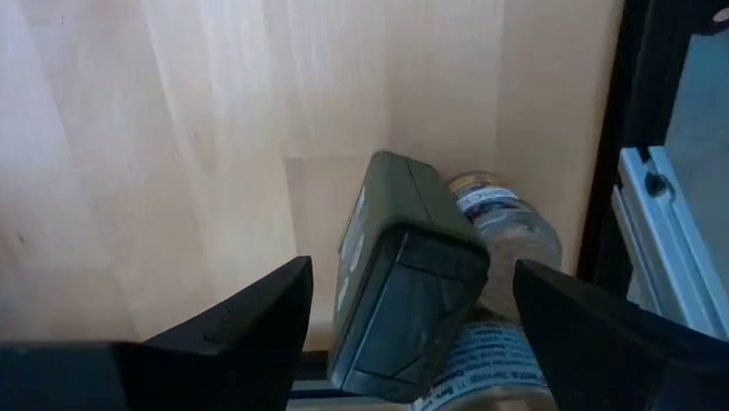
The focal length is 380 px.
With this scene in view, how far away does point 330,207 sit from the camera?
183 mm

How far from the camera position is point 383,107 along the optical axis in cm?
16.5

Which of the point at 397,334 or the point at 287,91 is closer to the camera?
the point at 397,334

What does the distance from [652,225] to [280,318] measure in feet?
0.531

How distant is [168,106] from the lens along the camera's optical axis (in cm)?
16.4

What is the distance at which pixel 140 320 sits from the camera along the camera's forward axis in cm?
20.6

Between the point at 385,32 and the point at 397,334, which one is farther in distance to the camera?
the point at 385,32

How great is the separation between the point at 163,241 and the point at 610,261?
0.227 meters

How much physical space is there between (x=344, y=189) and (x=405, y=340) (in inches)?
3.51

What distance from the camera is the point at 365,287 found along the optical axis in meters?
0.101

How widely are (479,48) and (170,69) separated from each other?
0.425 ft

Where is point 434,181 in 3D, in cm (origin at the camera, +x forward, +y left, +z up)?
(14.8, -2.7, 1.0)

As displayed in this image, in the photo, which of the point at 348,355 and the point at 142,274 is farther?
the point at 142,274

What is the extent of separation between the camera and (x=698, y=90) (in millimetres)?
160

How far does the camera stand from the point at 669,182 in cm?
16.3

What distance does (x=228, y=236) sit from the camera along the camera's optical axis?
18.8 centimetres

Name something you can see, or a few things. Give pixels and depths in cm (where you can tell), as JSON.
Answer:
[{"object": "dark grey block", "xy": [400, 282], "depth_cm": 9.9}, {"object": "clear jar", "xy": [505, 224]}]

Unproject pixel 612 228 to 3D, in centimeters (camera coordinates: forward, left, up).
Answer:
(18.2, -12.2, -1.1)
